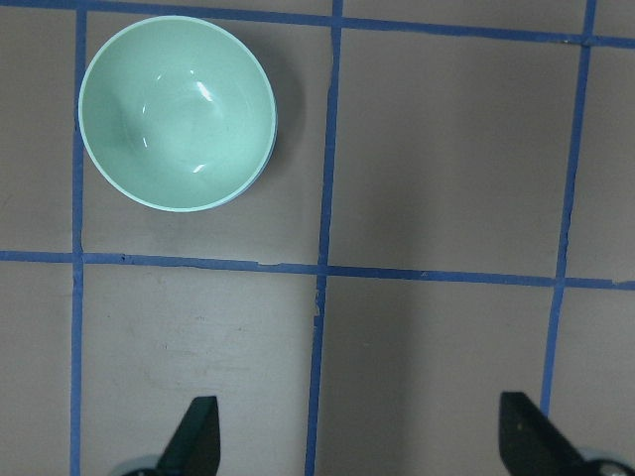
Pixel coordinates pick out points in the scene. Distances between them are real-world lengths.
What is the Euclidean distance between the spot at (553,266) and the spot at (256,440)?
approx. 13.8 inches
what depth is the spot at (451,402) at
approx. 18.6 inches
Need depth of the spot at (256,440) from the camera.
approx. 18.7 inches
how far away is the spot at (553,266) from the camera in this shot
approx. 18.2 inches
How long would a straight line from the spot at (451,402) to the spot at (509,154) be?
approx. 10.1 inches
